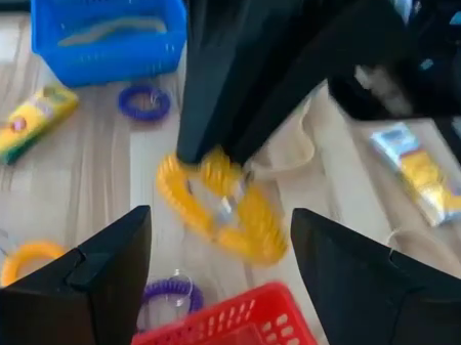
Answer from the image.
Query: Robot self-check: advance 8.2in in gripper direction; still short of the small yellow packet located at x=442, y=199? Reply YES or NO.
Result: NO
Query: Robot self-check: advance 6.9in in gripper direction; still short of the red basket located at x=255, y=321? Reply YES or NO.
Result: NO
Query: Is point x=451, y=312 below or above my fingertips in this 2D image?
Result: below
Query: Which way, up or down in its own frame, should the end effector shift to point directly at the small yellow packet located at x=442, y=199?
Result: down
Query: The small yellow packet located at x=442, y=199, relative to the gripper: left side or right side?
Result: right
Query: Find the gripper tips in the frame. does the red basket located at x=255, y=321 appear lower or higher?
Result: lower
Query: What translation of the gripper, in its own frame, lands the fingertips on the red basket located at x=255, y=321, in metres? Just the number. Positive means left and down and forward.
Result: -0.035, 0.126, 0.086
